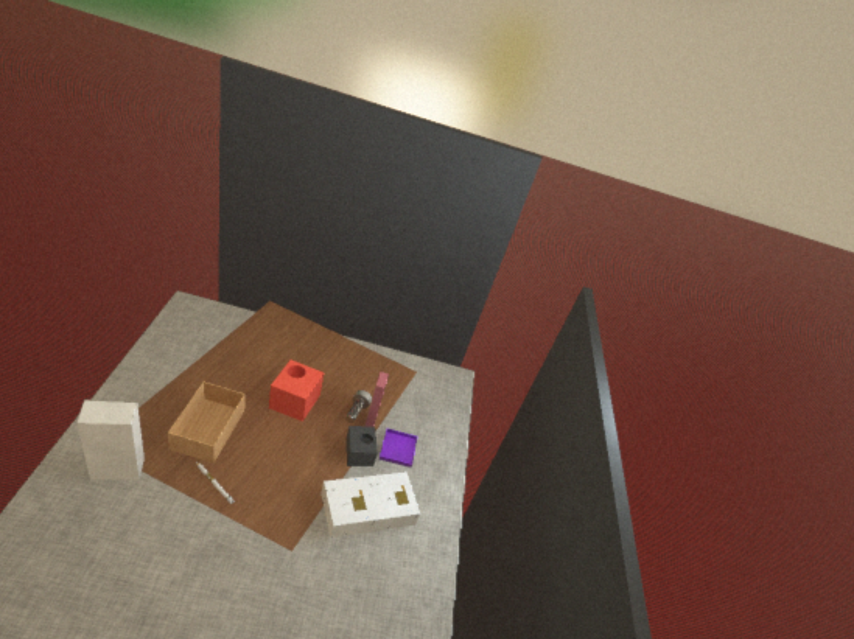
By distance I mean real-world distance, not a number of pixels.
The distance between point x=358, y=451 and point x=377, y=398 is 106 millimeters.
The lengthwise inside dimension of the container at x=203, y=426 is 130 millimeters.
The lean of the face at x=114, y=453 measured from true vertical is 0 deg.
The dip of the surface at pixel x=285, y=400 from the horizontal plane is 89 deg.
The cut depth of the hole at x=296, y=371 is 30 millimeters.
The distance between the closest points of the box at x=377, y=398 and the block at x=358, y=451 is 22 millimeters.
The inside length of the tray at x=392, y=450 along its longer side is 71 millimeters.
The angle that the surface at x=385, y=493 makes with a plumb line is 90 deg.
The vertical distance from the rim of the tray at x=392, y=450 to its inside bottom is 9 millimeters.
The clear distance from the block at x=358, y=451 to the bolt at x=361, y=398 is 31 millimeters.
